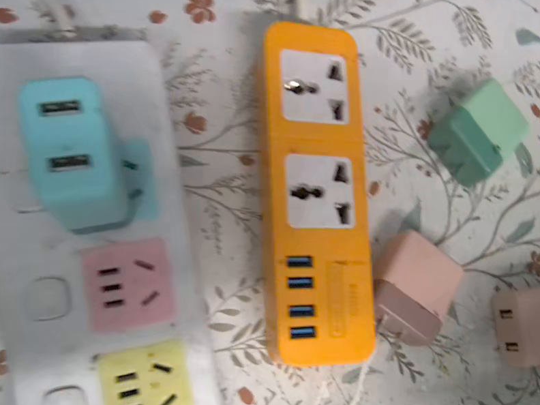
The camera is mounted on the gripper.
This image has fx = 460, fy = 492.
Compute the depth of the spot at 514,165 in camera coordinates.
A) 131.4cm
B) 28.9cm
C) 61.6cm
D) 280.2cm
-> B
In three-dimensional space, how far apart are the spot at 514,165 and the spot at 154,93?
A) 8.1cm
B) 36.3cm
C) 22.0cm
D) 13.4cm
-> C
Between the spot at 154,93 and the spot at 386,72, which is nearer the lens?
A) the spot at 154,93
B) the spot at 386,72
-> A
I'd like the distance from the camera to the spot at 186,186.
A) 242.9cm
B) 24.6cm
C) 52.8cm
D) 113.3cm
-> B
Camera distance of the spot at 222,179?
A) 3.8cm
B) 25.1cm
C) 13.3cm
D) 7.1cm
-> B
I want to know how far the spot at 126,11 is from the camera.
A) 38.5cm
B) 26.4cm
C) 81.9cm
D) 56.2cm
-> B
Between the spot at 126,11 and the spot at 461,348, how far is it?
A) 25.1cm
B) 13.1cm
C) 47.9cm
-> A
